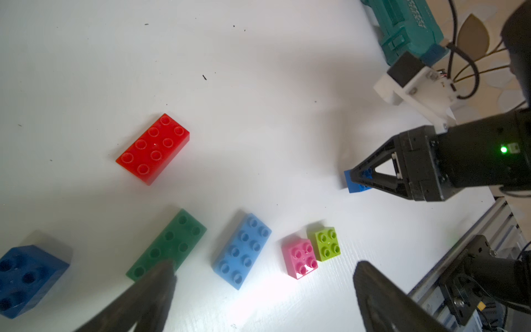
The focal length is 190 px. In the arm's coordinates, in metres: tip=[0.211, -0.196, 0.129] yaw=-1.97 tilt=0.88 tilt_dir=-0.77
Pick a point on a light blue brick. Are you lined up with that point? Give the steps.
Light blue brick: at (242, 250)
Where the gripper would land if it went straight down: (223, 253)
Offset right in the image ≈ 0.019 m
Offset up in the image ≈ 0.003 m
Image right, in the arm's axes = (cos(yaw), sin(yaw)) = (cos(-1.97), sin(-1.97)) = (-0.389, -0.921)
Image up, in the arm's axes = (-sin(yaw), cos(yaw)) = (0.921, -0.389)
Move = offset right × image right + offset up × image up = 0.019 × (-0.389, -0.921) + 0.003 × (0.921, -0.389) = (-0.005, -0.019) m
Target = tip + move = (0.211, -0.196) + (-0.005, -0.019) = (0.206, -0.215) m
Length of the move = √((-0.005)² + (-0.019)²) = 0.01965 m
Lined up (within 0.02 m)? 0.01965 < 0.02, so yes
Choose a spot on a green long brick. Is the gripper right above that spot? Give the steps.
Green long brick: at (168, 244)
Where the gripper would land if it went straight down: (223, 253)
Offset right in the image ≈ -0.051 m
Offset up in the image ≈ 0.010 m
Image right, in the arm's axes = (cos(yaw), sin(yaw)) = (cos(-1.97), sin(-1.97)) = (-0.389, -0.921)
Image up, in the arm's axes = (-sin(yaw), cos(yaw)) = (0.921, -0.389)
Move = offset right × image right + offset up × image up = -0.051 × (-0.389, -0.921) + 0.010 × (0.921, -0.389) = (0.029, 0.043) m
Target = tip + move = (0.211, -0.196) + (0.029, 0.043) = (0.240, -0.153) m
Length of the move = √(0.029² + 0.043²) = 0.052 m
Lined up (within 0.02 m)? 0.052 ≥ 0.02, so no
